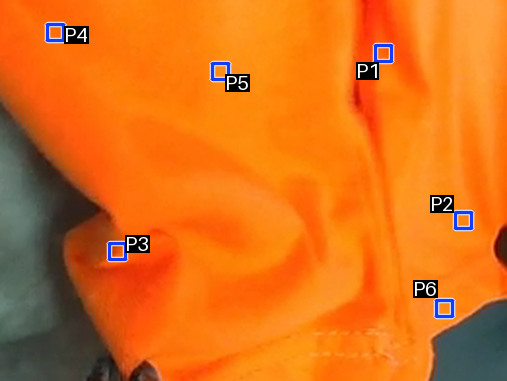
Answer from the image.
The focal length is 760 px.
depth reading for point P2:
27.4 centimetres
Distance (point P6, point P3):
16.1 centimetres
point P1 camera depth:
22.5 centimetres
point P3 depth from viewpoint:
15.1 centimetres
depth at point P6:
27.8 centimetres
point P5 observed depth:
17.9 centimetres
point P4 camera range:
13.8 centimetres
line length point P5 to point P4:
4.9 centimetres
